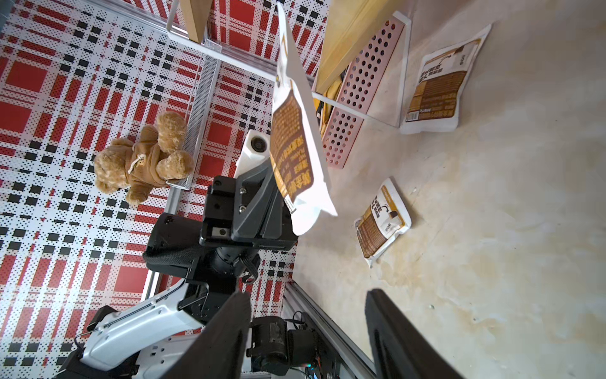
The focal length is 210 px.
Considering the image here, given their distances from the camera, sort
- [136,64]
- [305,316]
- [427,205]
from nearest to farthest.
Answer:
[427,205] → [305,316] → [136,64]

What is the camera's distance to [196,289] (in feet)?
1.018

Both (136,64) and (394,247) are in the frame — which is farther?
(136,64)

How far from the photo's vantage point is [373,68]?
44.6cm

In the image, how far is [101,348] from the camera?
314mm

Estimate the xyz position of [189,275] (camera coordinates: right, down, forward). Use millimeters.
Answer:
(-152, 109, 278)

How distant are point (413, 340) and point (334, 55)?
28.9 centimetres

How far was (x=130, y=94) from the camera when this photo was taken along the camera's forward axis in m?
0.682

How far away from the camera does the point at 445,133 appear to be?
0.286m

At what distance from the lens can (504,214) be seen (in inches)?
8.09

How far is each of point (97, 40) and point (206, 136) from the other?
0.413m

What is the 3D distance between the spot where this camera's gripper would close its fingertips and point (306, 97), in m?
0.101

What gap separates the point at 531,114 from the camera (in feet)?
0.661

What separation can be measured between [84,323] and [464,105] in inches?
38.45

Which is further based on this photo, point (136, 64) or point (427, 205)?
point (136, 64)

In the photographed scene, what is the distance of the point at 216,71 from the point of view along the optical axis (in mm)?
702

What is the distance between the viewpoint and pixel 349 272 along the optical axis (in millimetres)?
420

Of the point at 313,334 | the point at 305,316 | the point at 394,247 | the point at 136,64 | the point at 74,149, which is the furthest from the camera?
the point at 136,64

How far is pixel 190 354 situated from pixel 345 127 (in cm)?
48.3

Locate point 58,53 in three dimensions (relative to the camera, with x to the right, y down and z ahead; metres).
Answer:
(-0.731, -0.365, 0.627)

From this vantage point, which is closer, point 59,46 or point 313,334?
point 313,334

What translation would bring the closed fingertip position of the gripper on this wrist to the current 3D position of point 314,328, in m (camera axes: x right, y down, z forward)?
(0.020, 0.249, 0.384)

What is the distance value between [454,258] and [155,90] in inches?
35.39

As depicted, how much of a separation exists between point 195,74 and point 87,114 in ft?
1.109

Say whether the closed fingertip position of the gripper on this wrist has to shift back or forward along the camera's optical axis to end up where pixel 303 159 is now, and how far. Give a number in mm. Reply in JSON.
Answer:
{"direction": "forward", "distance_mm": 26}

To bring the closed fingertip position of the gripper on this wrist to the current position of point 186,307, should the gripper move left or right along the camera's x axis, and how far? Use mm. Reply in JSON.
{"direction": "left", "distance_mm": 167}

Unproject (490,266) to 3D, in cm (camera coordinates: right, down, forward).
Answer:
(18.1, 7.3, 20.8)
